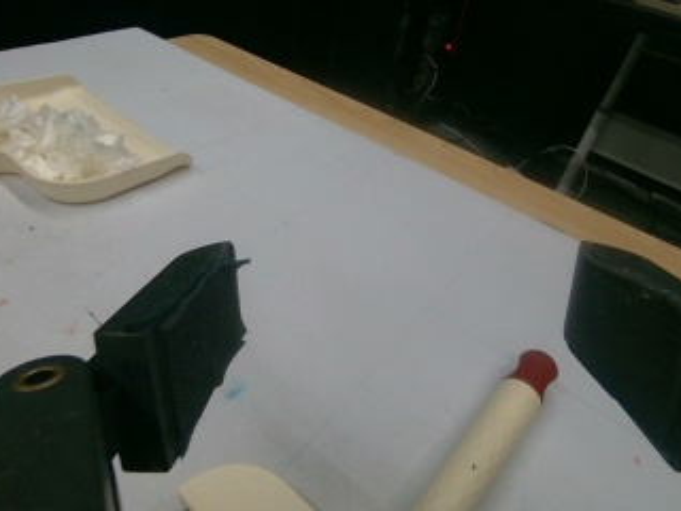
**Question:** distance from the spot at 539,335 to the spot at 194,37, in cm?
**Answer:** distance from the spot at 539,335 to the spot at 194,37 is roughly 59.8 centimeters

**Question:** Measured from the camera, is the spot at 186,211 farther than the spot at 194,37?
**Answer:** No

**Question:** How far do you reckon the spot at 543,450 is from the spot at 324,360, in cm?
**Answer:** The Euclidean distance from the spot at 543,450 to the spot at 324,360 measures 12.2 centimeters.

